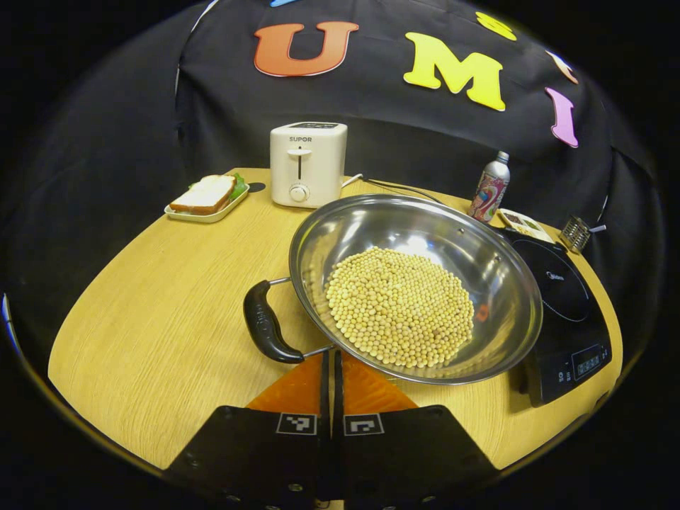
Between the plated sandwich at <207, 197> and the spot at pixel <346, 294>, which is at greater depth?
the plated sandwich at <207, 197>
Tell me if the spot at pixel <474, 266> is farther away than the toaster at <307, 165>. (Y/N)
N
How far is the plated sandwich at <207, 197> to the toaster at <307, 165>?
0.178 metres
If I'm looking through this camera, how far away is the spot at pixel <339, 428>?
0.062 metres
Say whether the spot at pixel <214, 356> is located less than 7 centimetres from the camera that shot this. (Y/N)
N
